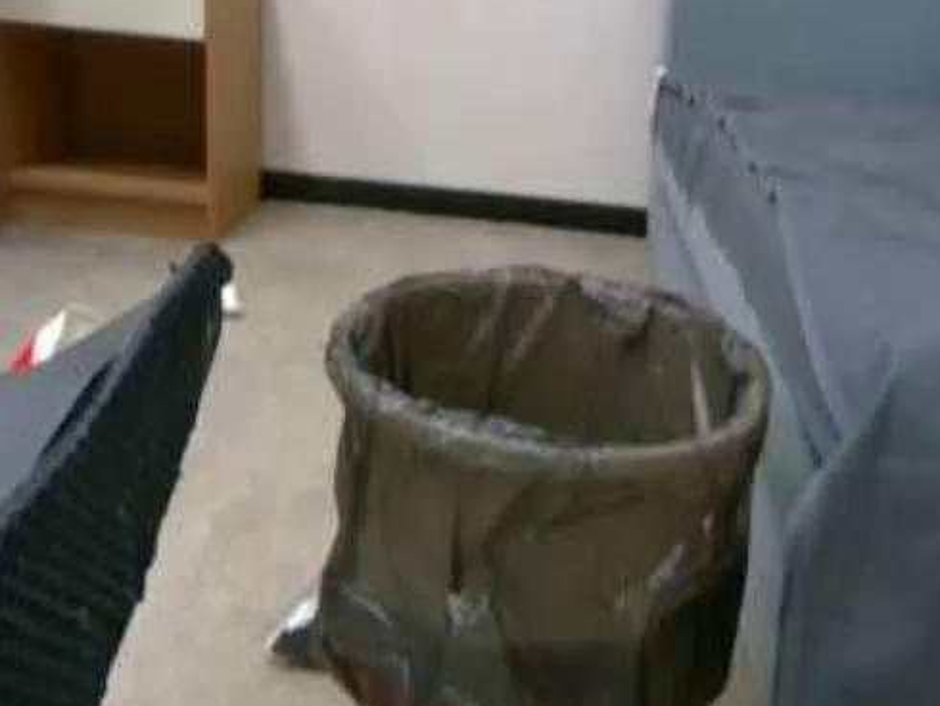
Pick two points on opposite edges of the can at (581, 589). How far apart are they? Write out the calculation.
Real size ≈ 22.2 cm
Endpoints: (322, 580), (742, 595)
Size in pixels = √((742 - 322)² + (595 - 580)²) = 420 px
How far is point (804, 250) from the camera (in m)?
0.639
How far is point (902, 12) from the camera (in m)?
1.659
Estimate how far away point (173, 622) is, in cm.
75.1
